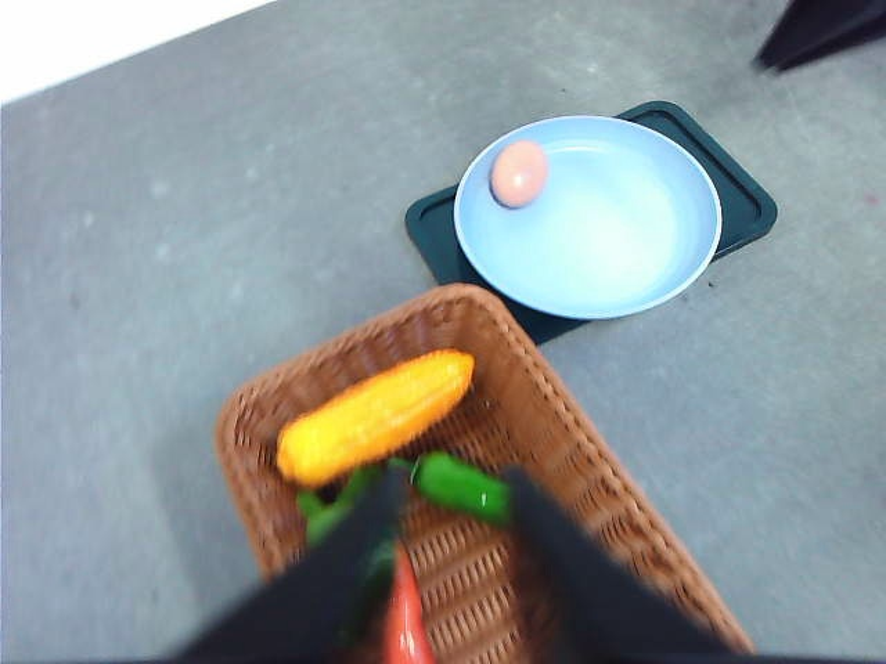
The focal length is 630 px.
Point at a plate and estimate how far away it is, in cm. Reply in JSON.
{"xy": [619, 231], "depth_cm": 51.3}
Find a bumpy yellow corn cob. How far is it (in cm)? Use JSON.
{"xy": [380, 414], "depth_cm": 38.5}
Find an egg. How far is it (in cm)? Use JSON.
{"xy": [518, 176], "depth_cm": 50.5}
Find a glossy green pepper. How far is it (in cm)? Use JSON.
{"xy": [450, 483], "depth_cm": 37.5}
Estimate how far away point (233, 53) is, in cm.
66.5
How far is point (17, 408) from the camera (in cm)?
46.8
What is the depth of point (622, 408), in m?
0.440
